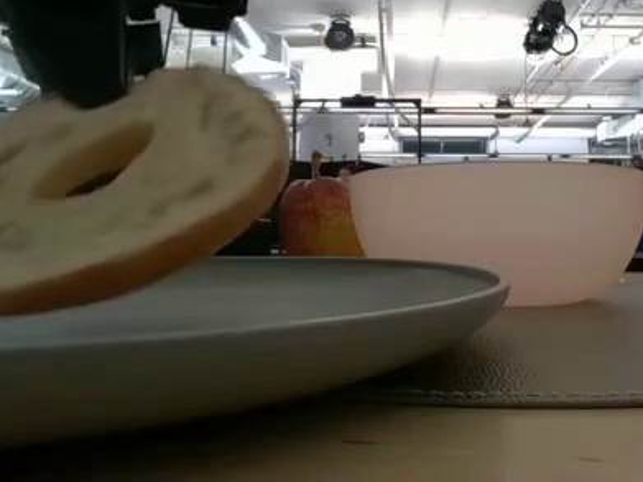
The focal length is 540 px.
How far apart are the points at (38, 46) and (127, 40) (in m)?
0.043
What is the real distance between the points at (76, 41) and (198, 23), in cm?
10.7
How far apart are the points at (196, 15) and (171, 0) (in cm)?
1.7
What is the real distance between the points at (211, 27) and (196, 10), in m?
0.012
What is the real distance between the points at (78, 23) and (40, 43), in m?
0.015
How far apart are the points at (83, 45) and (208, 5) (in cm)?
9.6
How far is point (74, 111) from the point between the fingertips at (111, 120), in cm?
2.2
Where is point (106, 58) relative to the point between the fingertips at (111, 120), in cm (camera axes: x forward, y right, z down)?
0.0, -0.2, -2.3
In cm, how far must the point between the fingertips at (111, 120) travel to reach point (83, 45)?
2.9
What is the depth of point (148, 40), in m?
0.244
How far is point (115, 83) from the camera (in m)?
0.194
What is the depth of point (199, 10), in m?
0.288
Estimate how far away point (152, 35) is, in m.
0.245
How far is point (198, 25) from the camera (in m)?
0.295
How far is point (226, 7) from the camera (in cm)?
28.2
